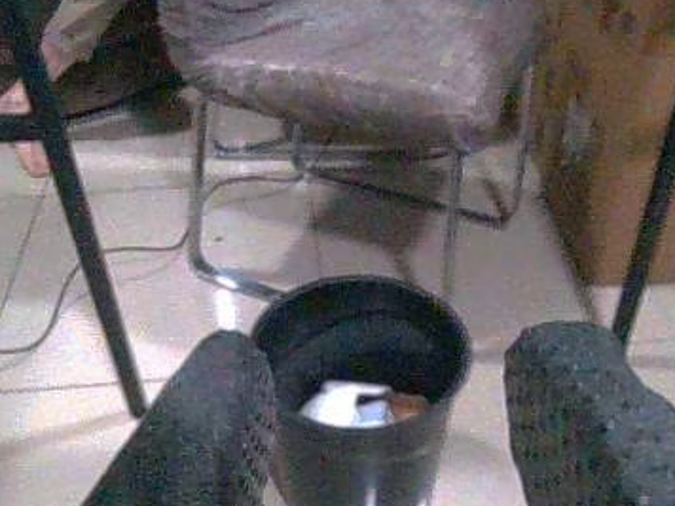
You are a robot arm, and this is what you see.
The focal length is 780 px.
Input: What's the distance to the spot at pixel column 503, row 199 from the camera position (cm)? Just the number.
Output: 144.1
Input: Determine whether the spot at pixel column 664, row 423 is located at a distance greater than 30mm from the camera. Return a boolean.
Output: True
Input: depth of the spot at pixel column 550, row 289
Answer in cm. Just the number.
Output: 126.4
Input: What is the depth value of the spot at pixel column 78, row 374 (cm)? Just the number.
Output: 113.6
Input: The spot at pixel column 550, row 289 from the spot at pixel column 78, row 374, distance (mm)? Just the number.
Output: 750
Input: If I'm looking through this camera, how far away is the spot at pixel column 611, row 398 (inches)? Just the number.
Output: 3.0
